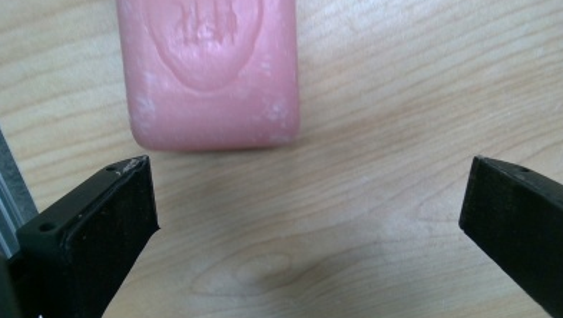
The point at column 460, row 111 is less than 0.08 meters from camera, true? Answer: no
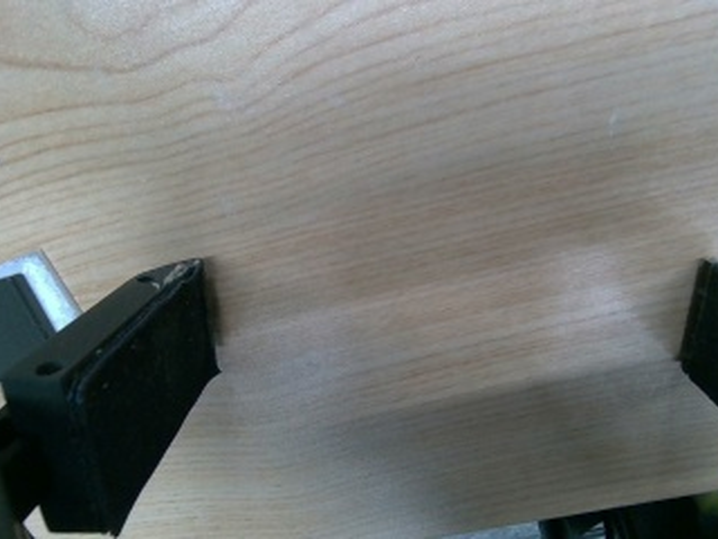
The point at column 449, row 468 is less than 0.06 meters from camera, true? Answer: no
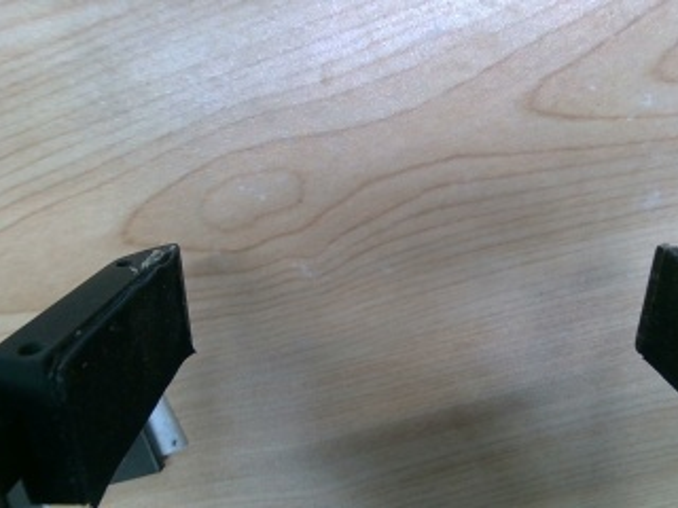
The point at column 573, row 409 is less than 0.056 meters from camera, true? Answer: no
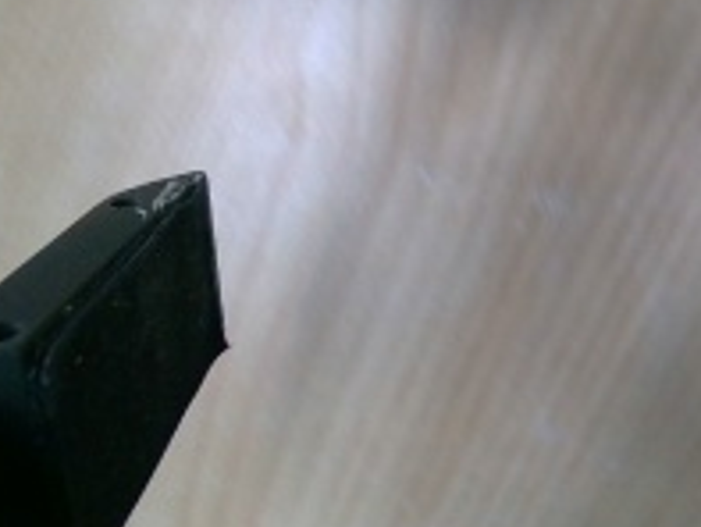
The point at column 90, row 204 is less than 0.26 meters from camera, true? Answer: yes
